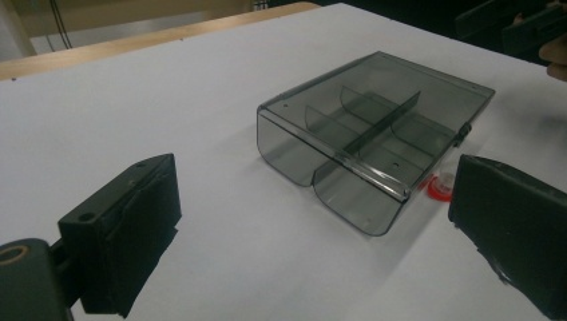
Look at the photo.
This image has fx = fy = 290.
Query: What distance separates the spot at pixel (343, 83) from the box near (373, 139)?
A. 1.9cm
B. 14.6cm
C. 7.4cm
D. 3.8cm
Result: C.
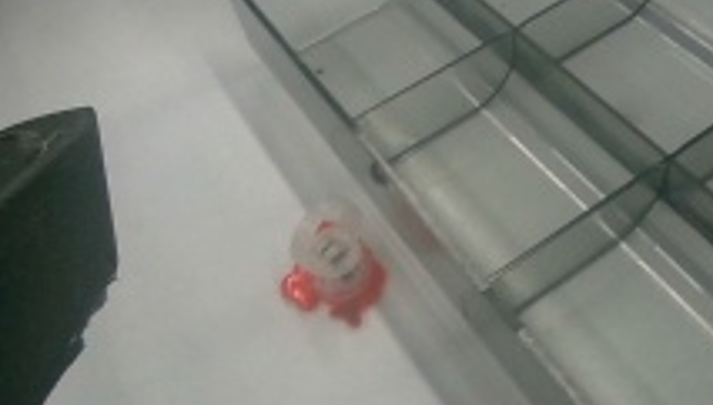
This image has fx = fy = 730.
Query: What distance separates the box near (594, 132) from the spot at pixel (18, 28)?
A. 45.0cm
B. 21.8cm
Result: B.
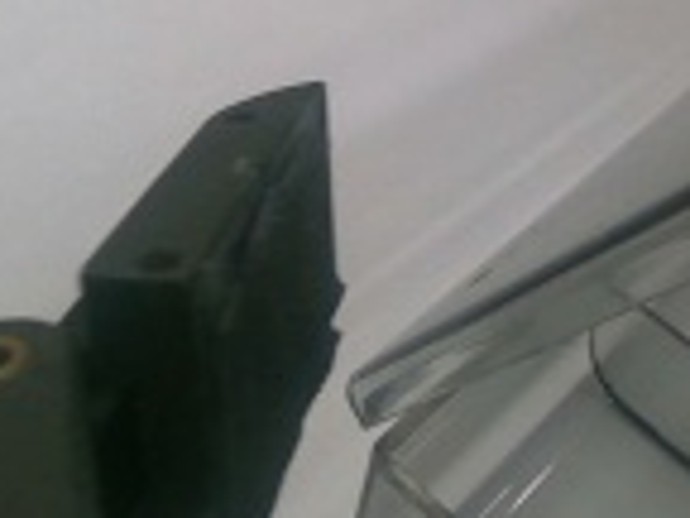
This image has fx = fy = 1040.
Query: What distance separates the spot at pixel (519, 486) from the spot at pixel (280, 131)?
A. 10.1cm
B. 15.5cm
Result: A.
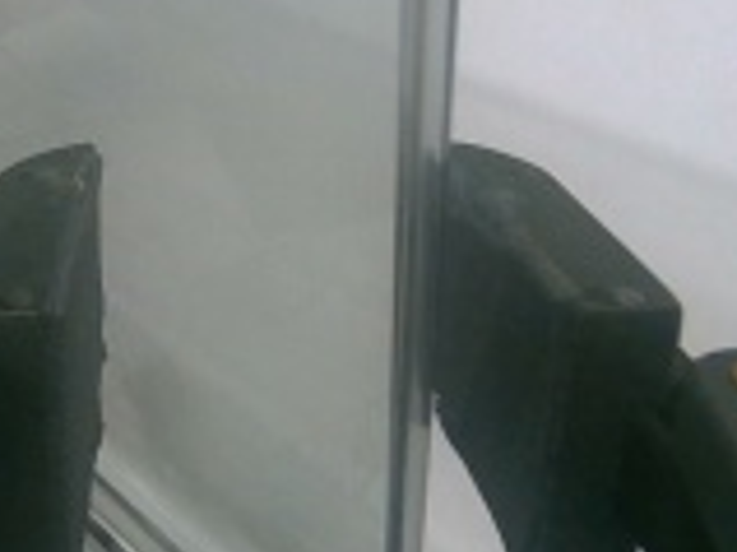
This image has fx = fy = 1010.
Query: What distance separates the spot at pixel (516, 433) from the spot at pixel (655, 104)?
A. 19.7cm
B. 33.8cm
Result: A.
